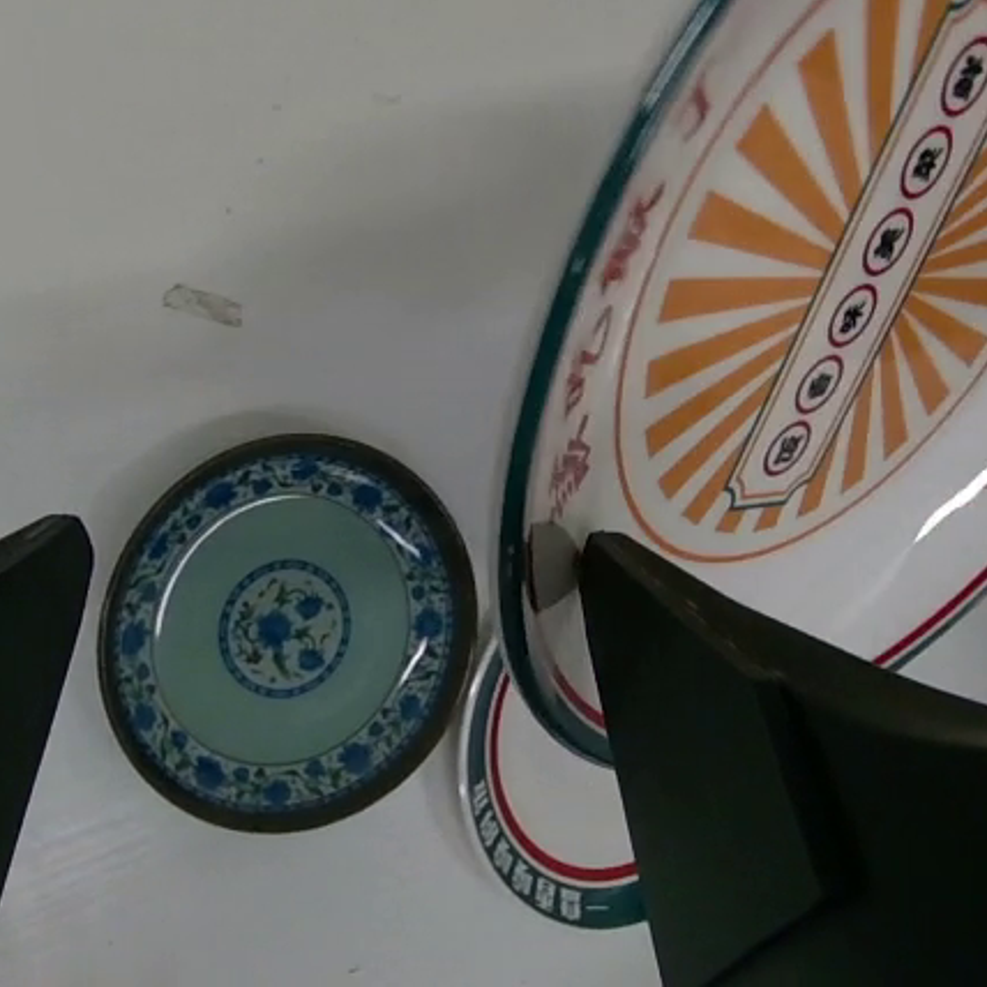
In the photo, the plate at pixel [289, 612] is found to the left of the gripper.
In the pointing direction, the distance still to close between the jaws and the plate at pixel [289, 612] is ninety-one millimetres.
